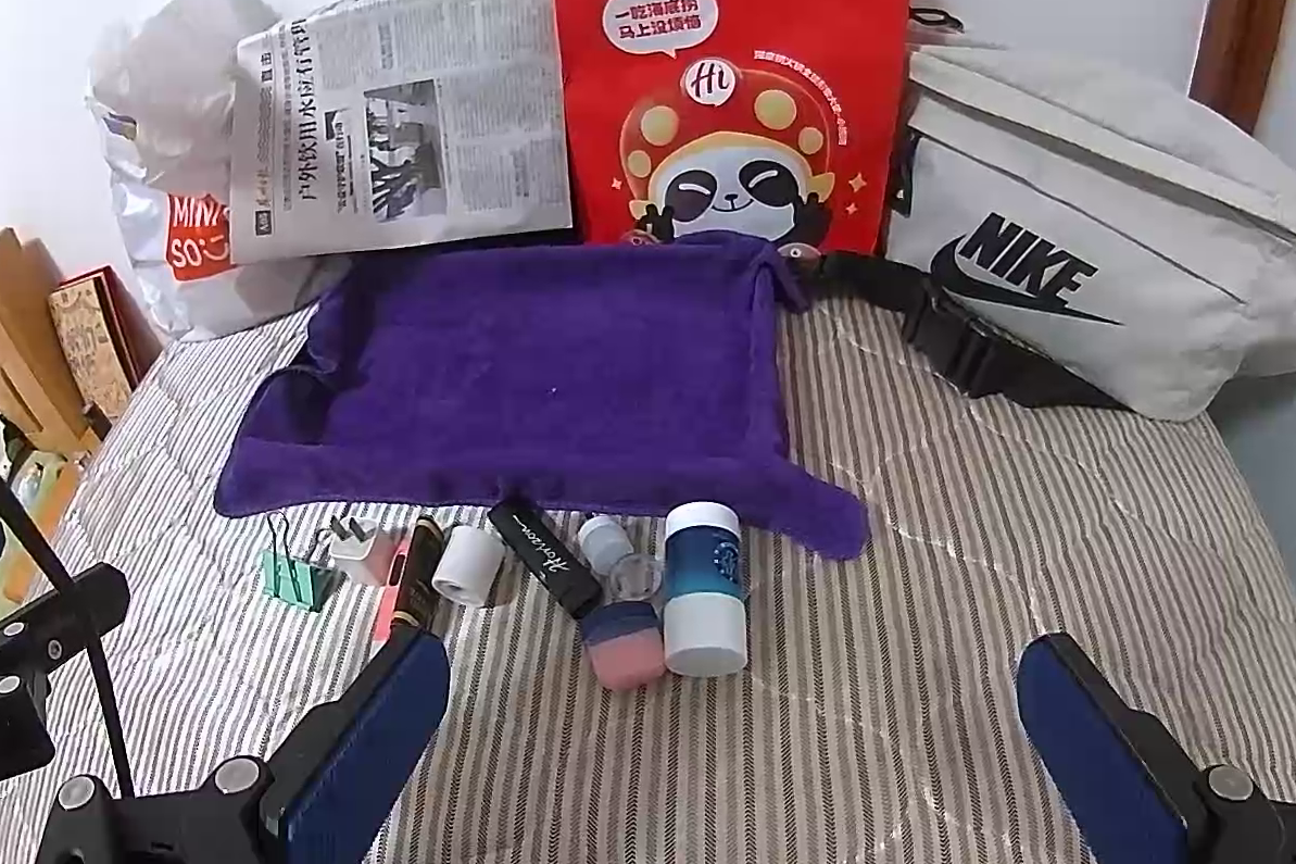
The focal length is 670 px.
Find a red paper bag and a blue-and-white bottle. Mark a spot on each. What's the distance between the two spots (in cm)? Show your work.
Red paper bag: pixel (732, 74), depth ≈ 39.2 cm
Blue-and-white bottle: pixel (707, 587), depth ≈ 28.4 cm
Offset across the image ≈ 30.4 cm
Depth offset = 39.2 − 28.4 = 10.8 cm
Distance = √(offset across the image² + depth offset²) = √(30.4² + 10.8²) = 32.3 cm
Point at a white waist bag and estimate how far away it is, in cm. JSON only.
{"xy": [1112, 248], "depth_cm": 34.9}
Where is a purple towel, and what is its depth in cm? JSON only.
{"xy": [548, 378], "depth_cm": 41.7}
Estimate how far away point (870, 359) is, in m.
0.439
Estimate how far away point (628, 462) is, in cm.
32.8
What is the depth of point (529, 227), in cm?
46.1
